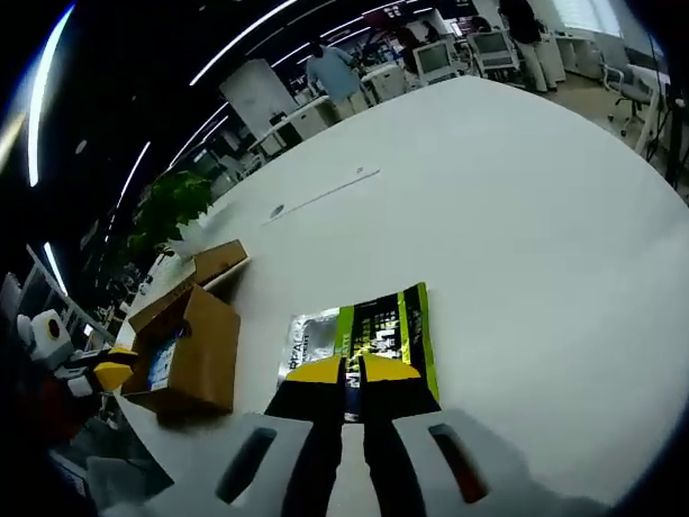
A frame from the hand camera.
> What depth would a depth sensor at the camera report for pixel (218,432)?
21.0 cm
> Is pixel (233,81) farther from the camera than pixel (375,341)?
yes
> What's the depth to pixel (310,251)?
35.0 cm
